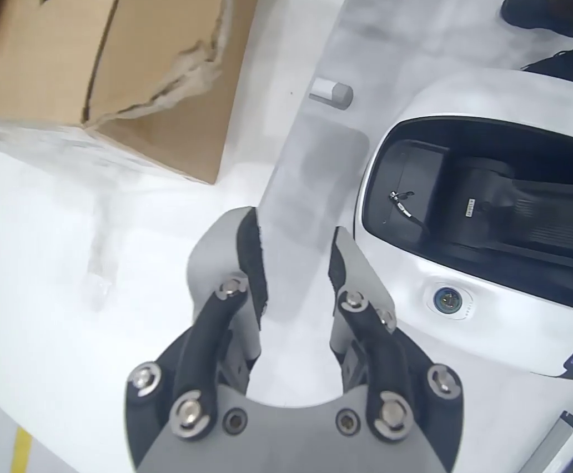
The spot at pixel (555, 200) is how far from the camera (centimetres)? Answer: 48.6cm.
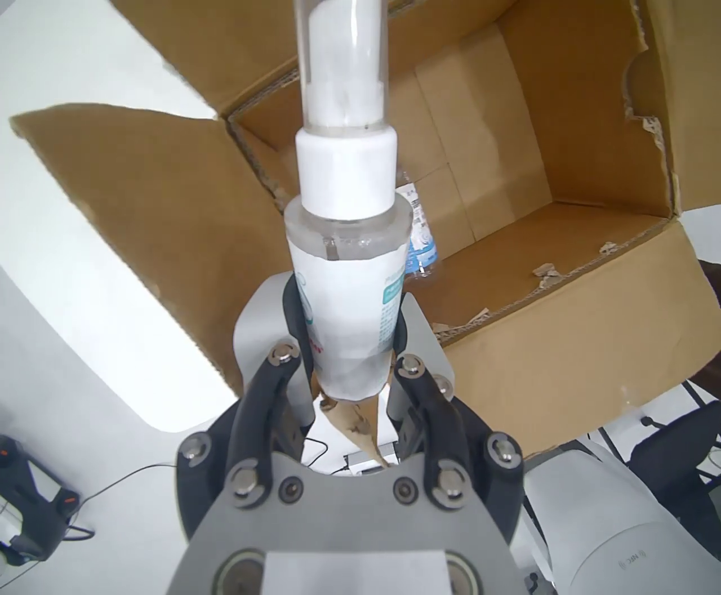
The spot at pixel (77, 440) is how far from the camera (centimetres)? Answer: 120.9cm.
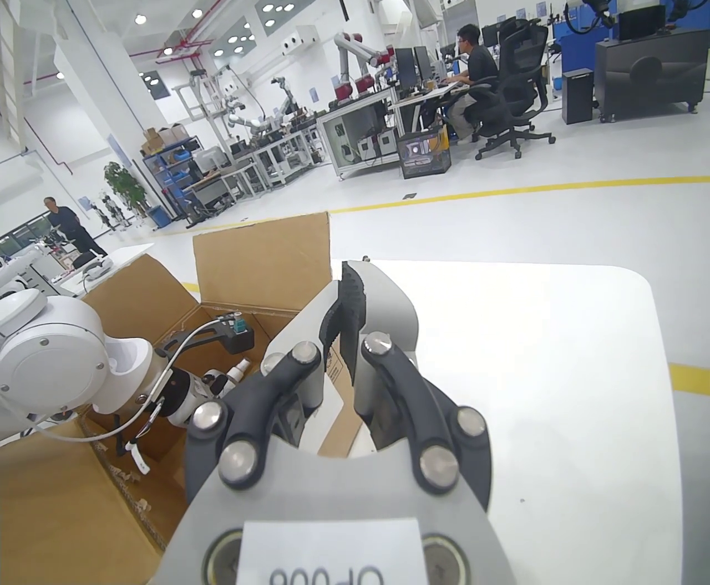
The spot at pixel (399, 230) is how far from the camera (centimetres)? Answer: 205.1cm.
